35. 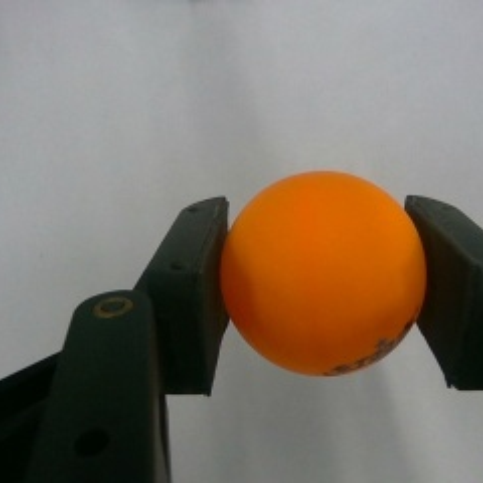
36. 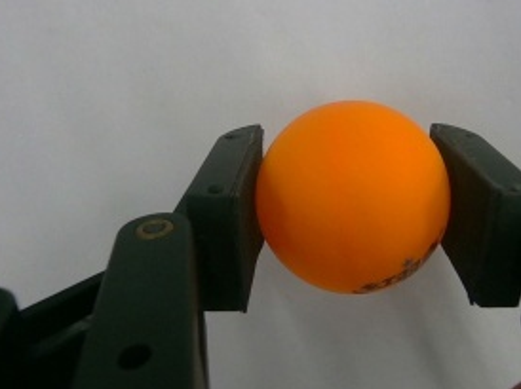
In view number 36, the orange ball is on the right.
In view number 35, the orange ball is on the right.
